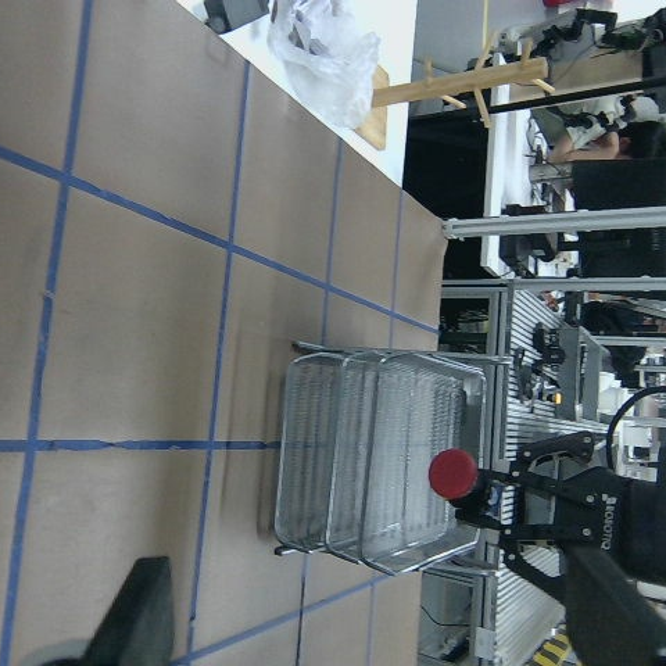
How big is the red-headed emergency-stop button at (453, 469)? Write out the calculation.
Physical size ≈ 4.6 cm
Endpoints: (453, 450), (453, 498)
Size in the image = 498 − 450 = 48 px
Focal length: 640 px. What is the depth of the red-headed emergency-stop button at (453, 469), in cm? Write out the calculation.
Distance from the camera = focal length × physical size / size in the image = 640 × 4.6 / 48 = 61.3 cm
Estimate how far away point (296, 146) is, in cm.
89.8
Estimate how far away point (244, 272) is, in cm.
80.7
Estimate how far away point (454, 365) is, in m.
0.923
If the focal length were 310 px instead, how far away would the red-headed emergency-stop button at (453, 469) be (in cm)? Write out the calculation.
Distance from the camera = focal length × physical size / size in the image = 310 × 4.6 / 48 = 29.7 cm
